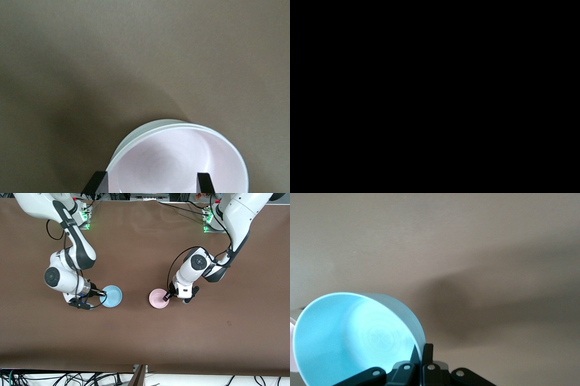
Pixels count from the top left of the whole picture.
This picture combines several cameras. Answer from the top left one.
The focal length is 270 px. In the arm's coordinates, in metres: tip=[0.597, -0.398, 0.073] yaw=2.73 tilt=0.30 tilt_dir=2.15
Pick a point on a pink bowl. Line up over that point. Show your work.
Pink bowl: at (167, 168)
Spot straight below the gripper: (135, 134)
Gap right in the image ≈ 0.026 m
Gap up in the image ≈ -0.033 m
Image right, in the arm's axes = (cos(yaw), sin(yaw)) = (cos(2.73), sin(2.73)) = (-0.916, 0.400)
Image up, in the arm's axes = (-sin(yaw), cos(yaw)) = (-0.400, -0.916)
Move = gap right × image right + gap up × image up = 0.026 × (-0.916, 0.400) + (-0.033) × (-0.400, -0.916) = (-0.011, 0.041) m
New position = tip + move = (0.597, -0.398) + (-0.011, 0.041) = (0.586, -0.357) m
Length of the move = √((-0.011)² + 0.041²) = 0.042 m
Lined up already (within 0.02 m)? 0.042 ≥ 0.02, so no
